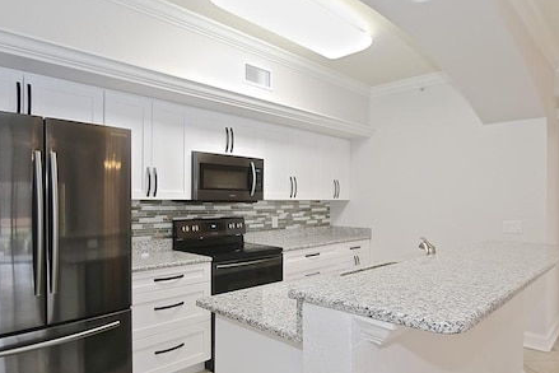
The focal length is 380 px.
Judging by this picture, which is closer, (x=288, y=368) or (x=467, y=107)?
(x=288, y=368)

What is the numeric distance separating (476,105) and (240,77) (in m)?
2.10

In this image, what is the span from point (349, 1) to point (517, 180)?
2333 mm

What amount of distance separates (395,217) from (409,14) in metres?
2.59

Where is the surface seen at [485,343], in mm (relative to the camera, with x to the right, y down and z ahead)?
(1107, 839, 1980)

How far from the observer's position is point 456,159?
3881mm

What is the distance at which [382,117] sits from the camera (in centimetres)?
447

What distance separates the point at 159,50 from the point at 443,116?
2.85 m

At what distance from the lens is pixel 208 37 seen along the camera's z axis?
9.85 feet

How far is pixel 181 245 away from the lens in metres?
3.33

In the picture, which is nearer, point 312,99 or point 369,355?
point 369,355

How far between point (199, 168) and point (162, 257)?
75 centimetres

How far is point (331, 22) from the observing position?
2.63 metres

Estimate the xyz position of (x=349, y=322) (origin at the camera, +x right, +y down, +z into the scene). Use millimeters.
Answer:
(193, 371, 1027)

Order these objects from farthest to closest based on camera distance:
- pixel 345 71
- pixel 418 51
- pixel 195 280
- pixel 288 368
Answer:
pixel 345 71 → pixel 418 51 → pixel 195 280 → pixel 288 368

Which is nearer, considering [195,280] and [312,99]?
[195,280]

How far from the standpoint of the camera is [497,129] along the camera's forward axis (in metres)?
3.63

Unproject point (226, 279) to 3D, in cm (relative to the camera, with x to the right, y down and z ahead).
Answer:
(-41, 73, 301)

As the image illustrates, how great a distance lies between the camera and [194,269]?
2.85 meters

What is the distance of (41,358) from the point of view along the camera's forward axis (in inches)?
77.6

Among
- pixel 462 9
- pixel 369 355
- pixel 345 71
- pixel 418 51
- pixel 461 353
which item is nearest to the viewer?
pixel 369 355

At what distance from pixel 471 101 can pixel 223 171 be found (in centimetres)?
226

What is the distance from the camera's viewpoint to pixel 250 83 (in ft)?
10.8
